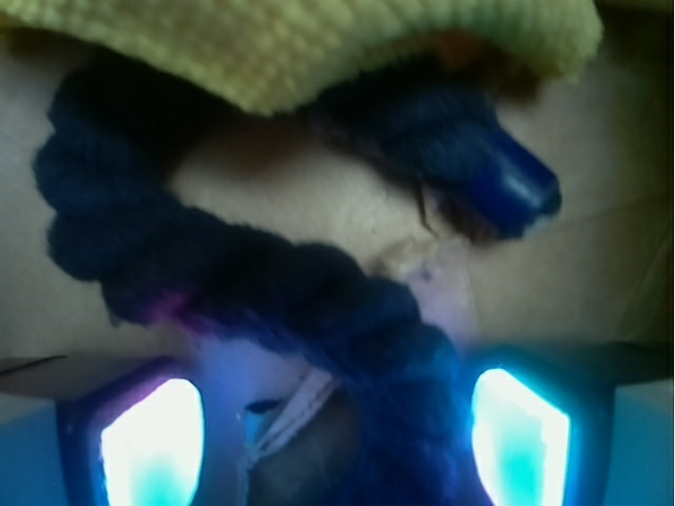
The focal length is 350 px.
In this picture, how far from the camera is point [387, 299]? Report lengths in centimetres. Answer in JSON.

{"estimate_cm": 4.8}

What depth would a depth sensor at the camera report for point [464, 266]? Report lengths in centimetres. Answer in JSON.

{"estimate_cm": 6.7}

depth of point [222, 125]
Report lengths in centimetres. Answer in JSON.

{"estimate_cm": 6.5}

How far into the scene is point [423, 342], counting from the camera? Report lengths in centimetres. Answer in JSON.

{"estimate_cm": 4.7}

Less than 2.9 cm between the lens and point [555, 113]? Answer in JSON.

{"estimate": false}

